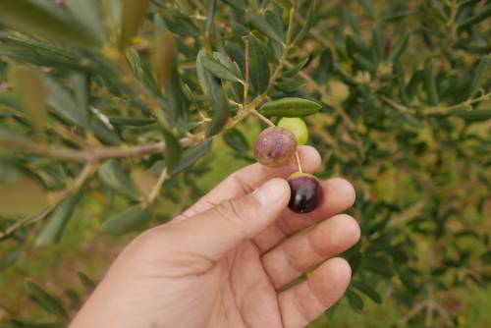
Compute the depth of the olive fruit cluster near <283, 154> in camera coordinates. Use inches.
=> 12.6 inches
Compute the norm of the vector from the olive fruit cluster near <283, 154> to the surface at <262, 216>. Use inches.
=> 1.4 inches
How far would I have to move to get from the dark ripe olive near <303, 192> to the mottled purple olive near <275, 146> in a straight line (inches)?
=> 1.4 inches
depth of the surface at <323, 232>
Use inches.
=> 15.6 inches
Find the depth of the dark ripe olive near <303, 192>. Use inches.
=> 13.4 inches
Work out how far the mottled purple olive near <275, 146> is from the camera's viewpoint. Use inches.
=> 12.5 inches
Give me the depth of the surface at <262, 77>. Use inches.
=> 12.3 inches
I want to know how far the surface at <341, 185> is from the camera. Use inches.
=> 15.2 inches
